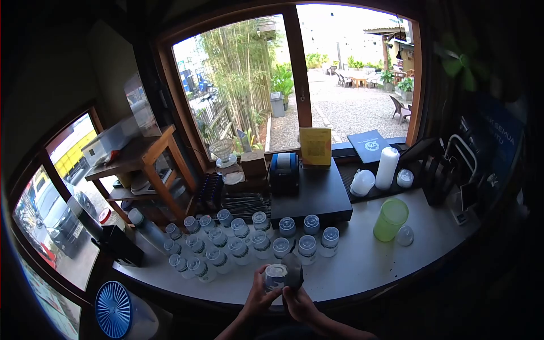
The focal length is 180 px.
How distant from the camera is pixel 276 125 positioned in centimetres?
414.0

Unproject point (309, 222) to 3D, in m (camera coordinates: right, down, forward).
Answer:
(0.144, 0.209, 0.604)

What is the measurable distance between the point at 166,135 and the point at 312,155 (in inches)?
28.06

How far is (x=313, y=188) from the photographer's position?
2.712 ft

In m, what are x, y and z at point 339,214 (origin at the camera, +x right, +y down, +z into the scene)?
(0.283, 0.200, 0.653)

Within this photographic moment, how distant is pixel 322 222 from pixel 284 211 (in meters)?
0.164

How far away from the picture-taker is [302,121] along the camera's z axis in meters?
0.916

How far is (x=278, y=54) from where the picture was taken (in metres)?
5.973

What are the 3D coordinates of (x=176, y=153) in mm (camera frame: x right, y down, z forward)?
(-469, -61, 782)

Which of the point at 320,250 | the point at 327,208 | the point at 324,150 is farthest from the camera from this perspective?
the point at 324,150

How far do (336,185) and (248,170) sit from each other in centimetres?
44.4

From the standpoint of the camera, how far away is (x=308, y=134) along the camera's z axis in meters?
0.794

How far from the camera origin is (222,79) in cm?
286.4

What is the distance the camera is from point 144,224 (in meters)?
0.549

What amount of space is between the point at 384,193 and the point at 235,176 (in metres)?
0.802

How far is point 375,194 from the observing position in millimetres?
780

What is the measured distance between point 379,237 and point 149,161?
99.0cm

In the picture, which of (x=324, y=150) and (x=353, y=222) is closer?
(x=353, y=222)

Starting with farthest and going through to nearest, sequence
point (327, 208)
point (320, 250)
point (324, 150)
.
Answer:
point (324, 150)
point (327, 208)
point (320, 250)

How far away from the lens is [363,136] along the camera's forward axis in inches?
41.35

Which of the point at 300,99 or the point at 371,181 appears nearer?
the point at 371,181

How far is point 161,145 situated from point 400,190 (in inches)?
47.71
